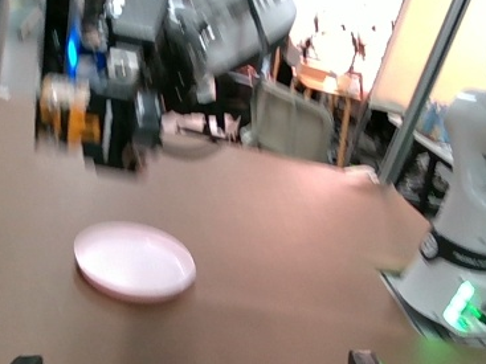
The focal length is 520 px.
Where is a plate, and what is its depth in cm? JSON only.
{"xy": [135, 262], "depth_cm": 80.5}
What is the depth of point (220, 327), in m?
0.73
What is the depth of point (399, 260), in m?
1.12
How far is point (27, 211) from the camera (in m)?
0.88
